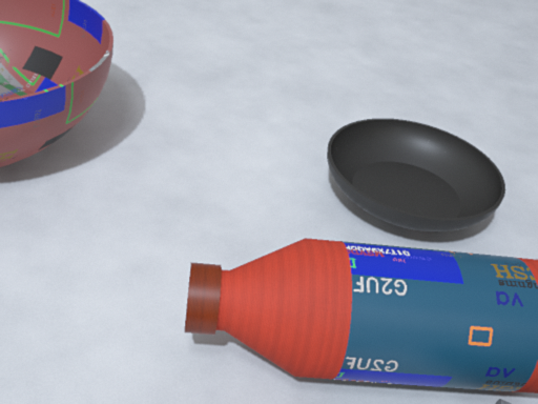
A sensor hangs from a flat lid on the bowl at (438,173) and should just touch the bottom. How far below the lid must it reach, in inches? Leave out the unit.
0.8
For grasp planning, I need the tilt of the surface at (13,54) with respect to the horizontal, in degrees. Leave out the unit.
49
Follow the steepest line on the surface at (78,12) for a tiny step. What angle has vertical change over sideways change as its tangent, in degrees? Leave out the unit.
85
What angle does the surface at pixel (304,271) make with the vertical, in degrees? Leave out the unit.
58
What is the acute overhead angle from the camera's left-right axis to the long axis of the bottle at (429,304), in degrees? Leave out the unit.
2
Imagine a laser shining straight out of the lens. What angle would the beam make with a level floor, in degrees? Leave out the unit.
36
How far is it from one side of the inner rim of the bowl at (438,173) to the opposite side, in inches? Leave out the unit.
4.1
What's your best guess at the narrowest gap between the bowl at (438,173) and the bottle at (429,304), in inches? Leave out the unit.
1.8
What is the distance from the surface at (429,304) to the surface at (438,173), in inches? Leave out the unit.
7.4
